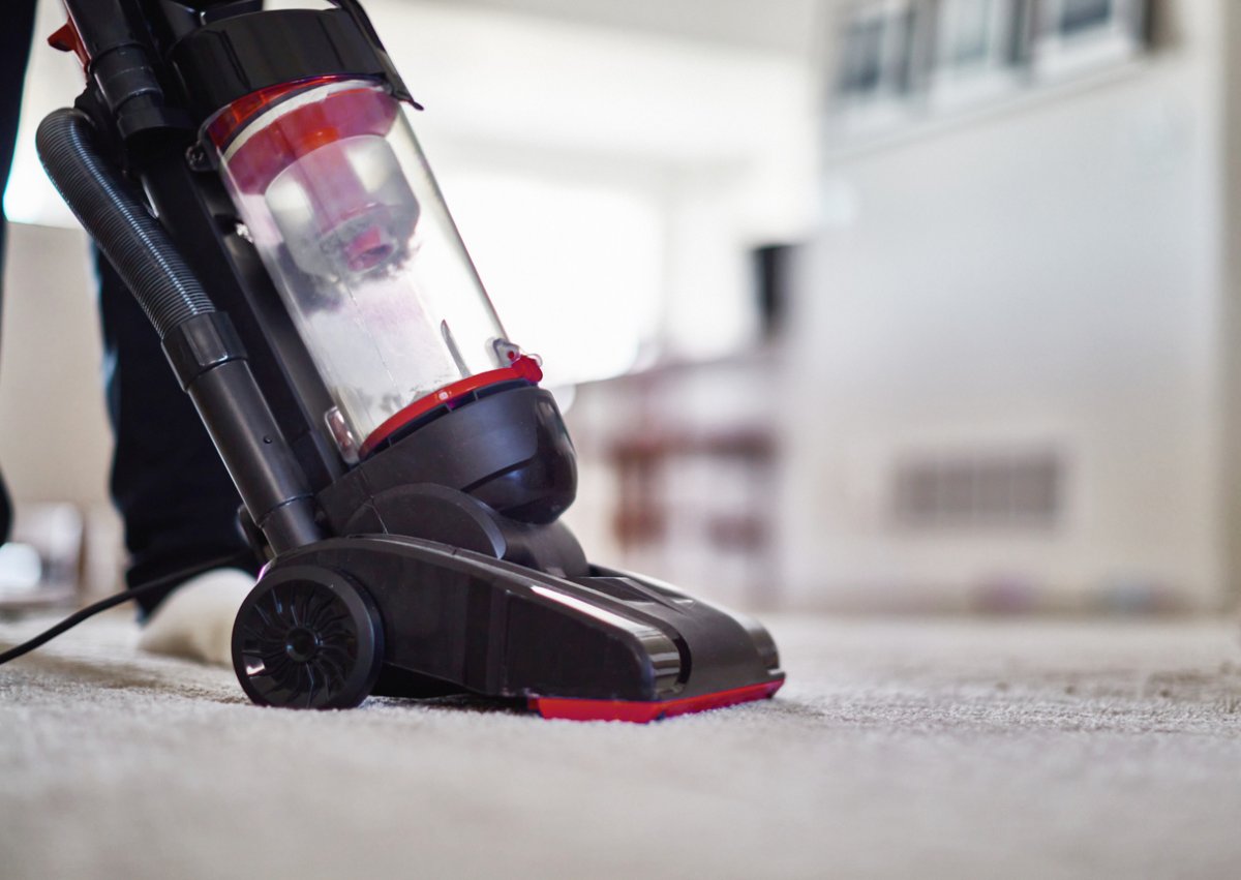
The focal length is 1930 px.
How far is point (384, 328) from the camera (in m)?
1.417
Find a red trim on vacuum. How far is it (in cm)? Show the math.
Location: (649, 708)
Opposite edges: (530, 706), (778, 689)
Span in the image = sqrt((778 - 530)^2 + (706 - 689)^2) = 249 px
Real span: about 16.7 cm
Depth = focal length * real span / span in the image = 1930 * 16.7 / 249 = 129.4 cm
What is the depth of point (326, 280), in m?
1.428
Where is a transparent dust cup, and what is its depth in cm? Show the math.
Location: (362, 253)
Opposite edges: (277, 90), (441, 402)
Span in the image = sqrt((441 - 277)^2 + (402 - 90)^2) = 352 px
Real span: about 26.1 cm
Depth = focal length * real span / span in the image = 1930 * 26.1 / 352 = 143.1 cm
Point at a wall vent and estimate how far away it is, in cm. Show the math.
Location: (979, 489)
Opposite edges: (894, 491), (1063, 487)
Span in the image = sqrt((1063 - 894)^2 + (491 - 487)^2) = 169 px
Real span: about 36.4 cm
Depth = focal length * real span / span in the image = 1930 * 36.4 / 169 = 415.7 cm
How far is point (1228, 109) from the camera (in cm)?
364.7
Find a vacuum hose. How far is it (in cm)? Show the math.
Location: (184, 329)
Opposite edges: (54, 113), (310, 541)
Span in the image = sqrt((310 - 54)^2 + (541 - 113)^2) = 499 px
Real span: about 36.2 cm
Depth = focal length * real span / span in the image = 1930 * 36.2 / 499 = 140.0 cm
